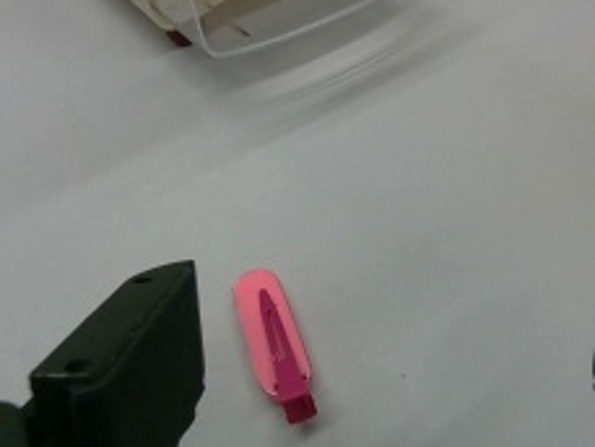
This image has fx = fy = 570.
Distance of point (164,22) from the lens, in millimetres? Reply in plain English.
The estimated depth of point (164,22) from the camera is 263 mm.

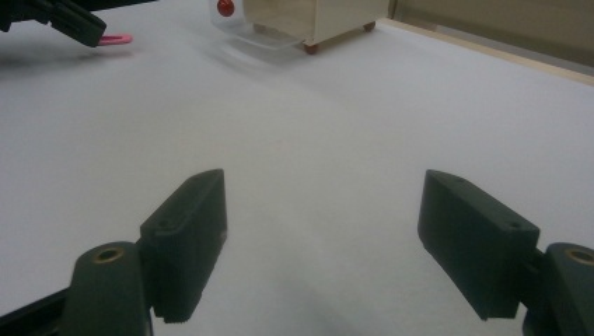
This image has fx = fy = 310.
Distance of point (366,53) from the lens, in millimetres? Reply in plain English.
The estimated depth of point (366,53) from the camera is 365 mm.

